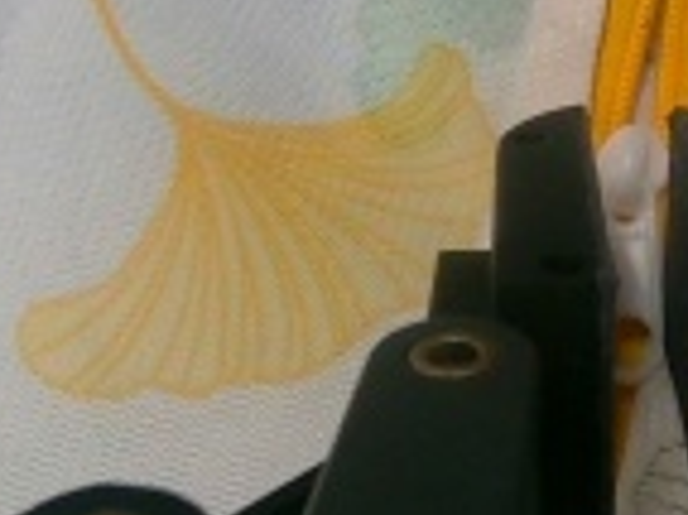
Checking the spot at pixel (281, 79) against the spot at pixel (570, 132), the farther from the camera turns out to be the spot at pixel (281, 79).
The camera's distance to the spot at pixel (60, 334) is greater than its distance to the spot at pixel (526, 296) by 1.9 inches.
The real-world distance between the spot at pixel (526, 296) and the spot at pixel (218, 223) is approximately 2.2 inches.
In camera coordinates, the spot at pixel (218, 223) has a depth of 4.6 inches.
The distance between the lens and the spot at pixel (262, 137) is 4.7 inches.
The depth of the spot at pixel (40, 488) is 4.3 inches.
